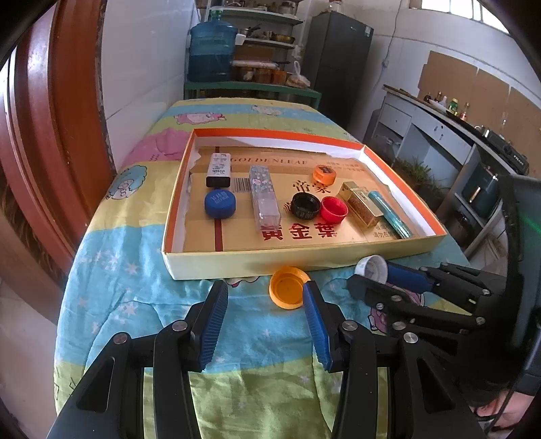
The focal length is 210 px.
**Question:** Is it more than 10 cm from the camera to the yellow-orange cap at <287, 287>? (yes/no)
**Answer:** Yes

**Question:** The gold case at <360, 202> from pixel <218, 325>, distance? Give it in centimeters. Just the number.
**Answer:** 19.7

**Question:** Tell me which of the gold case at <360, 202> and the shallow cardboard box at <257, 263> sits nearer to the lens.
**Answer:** shallow cardboard box

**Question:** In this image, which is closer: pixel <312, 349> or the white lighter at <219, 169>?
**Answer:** pixel <312, 349>

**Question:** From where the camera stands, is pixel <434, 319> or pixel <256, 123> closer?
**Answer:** pixel <434, 319>

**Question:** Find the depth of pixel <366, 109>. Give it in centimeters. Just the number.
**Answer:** 195.2

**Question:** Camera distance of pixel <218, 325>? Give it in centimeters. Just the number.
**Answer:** 9.5

